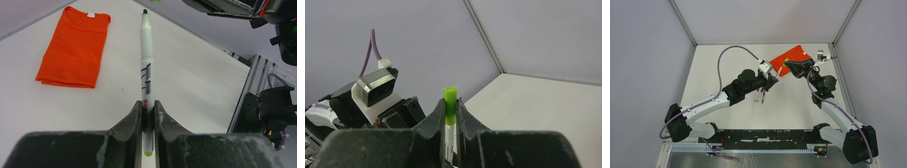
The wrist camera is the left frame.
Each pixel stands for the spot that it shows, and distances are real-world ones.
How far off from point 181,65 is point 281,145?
14.36 inches

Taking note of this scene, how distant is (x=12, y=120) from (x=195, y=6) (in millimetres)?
453

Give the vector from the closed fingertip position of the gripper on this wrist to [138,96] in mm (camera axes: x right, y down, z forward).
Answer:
(-32, 16, 283)

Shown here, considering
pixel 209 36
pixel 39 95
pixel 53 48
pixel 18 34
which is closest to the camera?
pixel 39 95

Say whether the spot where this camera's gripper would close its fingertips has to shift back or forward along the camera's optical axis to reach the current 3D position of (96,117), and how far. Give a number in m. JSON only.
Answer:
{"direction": "forward", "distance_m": 0.236}

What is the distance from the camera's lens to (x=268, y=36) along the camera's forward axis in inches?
21.08

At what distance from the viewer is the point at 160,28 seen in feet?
1.93

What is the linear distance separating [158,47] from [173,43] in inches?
2.54

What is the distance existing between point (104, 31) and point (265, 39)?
0.58 m

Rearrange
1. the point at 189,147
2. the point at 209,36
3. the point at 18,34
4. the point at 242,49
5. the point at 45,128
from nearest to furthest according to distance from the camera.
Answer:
the point at 189,147
the point at 45,128
the point at 18,34
the point at 242,49
the point at 209,36

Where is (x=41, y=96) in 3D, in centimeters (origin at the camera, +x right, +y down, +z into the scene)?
(-28.4, 3.1, 38.9)

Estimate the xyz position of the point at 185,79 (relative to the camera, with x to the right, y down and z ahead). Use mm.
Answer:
(112, -17, 487)

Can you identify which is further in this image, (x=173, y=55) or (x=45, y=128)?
(x=173, y=55)

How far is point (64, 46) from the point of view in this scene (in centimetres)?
45.3

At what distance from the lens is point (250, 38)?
572mm

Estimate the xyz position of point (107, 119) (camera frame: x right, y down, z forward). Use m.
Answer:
(-0.112, 0.090, 0.388)

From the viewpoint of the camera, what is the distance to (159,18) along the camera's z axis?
0.61m

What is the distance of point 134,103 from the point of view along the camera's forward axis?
41.9 cm

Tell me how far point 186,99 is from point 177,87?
4.5 centimetres

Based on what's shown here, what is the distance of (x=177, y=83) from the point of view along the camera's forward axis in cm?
47.5

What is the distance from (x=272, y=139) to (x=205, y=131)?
0.666 ft

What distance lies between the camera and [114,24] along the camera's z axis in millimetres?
556

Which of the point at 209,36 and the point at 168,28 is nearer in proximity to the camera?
the point at 168,28

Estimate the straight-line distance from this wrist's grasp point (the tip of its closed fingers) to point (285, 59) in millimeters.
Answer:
204

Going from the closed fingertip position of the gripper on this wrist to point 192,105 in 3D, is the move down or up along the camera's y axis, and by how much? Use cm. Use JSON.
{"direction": "down", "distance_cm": 4.3}

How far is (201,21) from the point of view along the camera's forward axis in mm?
628
